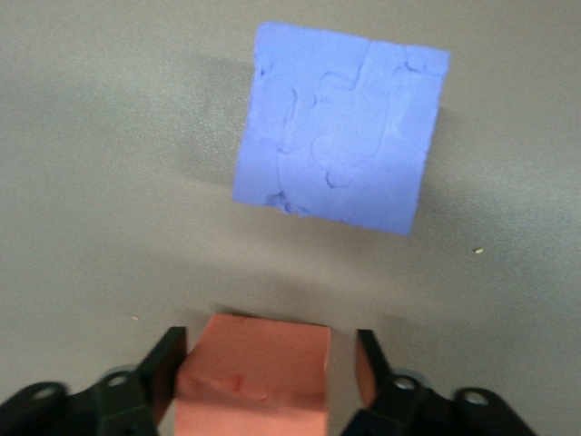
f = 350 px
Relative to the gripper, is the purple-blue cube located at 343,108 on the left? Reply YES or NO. NO
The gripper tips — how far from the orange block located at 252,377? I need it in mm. about 25 millimeters
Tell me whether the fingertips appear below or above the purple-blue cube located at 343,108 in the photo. below
